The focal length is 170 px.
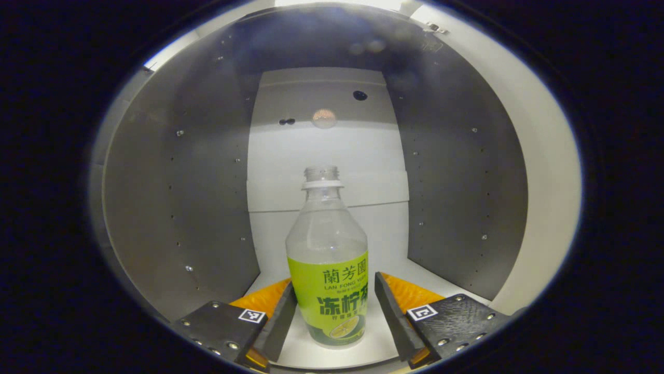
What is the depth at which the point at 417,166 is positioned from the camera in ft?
1.047

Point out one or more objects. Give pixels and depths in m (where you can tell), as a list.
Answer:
- bottle (327, 234): 0.110 m
- square black-and-white marker (251, 316)
- green label (332, 306): 0.097 m

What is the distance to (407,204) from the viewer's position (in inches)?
14.35

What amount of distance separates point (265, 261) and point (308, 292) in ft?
0.913

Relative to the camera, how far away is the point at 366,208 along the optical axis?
0.353 metres

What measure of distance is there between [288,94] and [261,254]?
45.7 cm

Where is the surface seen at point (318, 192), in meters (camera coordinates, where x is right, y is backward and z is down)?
(-0.010, -0.127, 0.003)

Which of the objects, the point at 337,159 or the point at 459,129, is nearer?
the point at 459,129

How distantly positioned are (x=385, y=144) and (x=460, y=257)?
1.053ft

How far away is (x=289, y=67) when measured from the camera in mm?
372

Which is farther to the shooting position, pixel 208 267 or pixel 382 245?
pixel 382 245

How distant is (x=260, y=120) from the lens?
1.152ft

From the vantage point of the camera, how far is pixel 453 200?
21.5cm

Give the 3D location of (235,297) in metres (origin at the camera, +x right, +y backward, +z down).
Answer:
(-0.159, -0.184, 0.204)

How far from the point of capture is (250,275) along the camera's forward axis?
0.899 feet

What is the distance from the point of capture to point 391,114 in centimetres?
38.5

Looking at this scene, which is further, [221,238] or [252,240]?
[252,240]

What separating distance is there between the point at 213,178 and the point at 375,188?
0.314 meters
